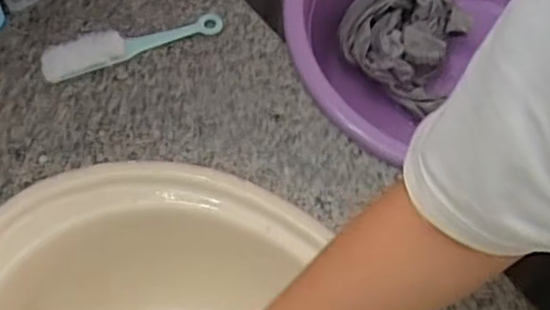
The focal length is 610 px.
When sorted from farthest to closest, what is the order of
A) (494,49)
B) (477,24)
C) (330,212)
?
(477,24)
(330,212)
(494,49)

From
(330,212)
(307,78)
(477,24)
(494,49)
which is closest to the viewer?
(494,49)

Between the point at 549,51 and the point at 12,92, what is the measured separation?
0.55m

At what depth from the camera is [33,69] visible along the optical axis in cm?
66.2

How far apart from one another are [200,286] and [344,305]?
0.761ft

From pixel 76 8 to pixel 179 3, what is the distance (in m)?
0.13

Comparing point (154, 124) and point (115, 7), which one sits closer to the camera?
point (154, 124)

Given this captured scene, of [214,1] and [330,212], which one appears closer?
[330,212]

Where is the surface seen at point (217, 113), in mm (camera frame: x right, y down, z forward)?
(-62, -44, 639)

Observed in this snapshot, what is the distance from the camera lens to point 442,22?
32.03 inches

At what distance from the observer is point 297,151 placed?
62.3 centimetres

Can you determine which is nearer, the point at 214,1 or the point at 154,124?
the point at 154,124

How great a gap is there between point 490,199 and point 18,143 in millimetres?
465

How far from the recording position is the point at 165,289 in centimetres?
62.0

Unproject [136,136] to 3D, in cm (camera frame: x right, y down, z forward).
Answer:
(-14.5, -2.0, 62.2)

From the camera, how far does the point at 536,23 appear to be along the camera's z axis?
286 mm

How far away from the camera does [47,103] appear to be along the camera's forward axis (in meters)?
0.64

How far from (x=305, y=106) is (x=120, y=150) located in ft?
0.65

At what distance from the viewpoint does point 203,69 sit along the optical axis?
0.66 m

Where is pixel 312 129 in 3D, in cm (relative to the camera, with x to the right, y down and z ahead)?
(3.6, -2.8, 63.7)

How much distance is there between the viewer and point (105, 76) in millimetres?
655

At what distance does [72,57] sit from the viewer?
65.1 cm

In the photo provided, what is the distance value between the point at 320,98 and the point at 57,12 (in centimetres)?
33.2
